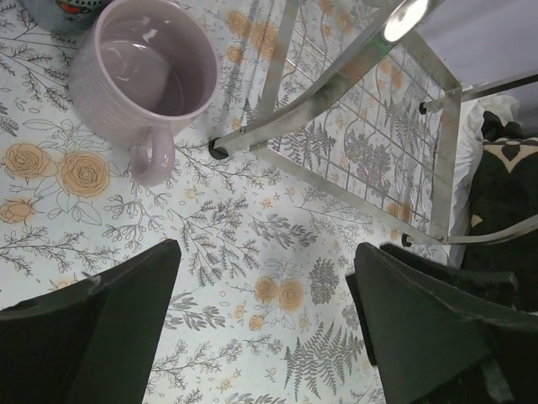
**Question:** How far away along the pointing direction is the lilac mug from the gripper fingertips?
**Answer:** 20.7cm

**Question:** Quick one: lateral offset from the jaws to the lilac mug?
**Answer:** 11.3cm left

